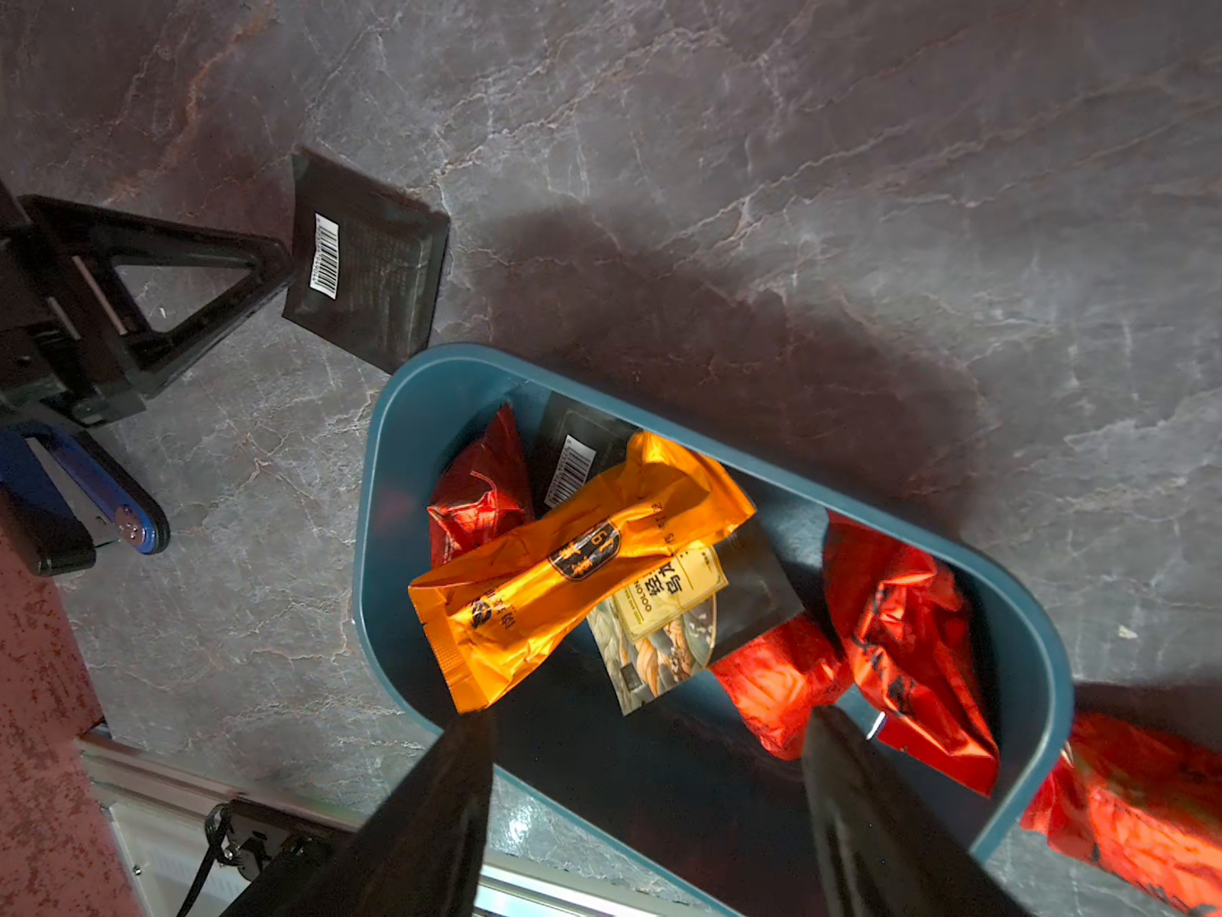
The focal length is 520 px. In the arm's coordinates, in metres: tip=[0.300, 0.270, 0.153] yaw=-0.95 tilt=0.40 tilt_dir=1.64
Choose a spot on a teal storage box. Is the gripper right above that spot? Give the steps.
Teal storage box: pixel (387, 443)
Going straight down, the gripper lands at: (745, 520)
Offset right in the picture: about -0.135 m
Offset up in the picture: about 0.024 m
Picture right, in the arm's axes = (cos(yaw), sin(yaw)) = (cos(-0.95), sin(-0.95)) = (0.582, -0.813)
Picture up, in the arm's axes = (-sin(yaw), cos(yaw)) = (0.813, 0.582)
Move = offset right * picture right + offset up * picture up = -0.135 * (0.582, -0.813) + 0.024 * (0.813, 0.582) = (-0.059, 0.124) m
Target = tip + move = (0.300, 0.270) + (-0.059, 0.124) = (0.241, 0.394) m
Length of the move = sqrt((-0.059)^2 + 0.124^2) = 0.137 m
Lined up (within 0.02 m)? 0.137 >= 0.02, so no
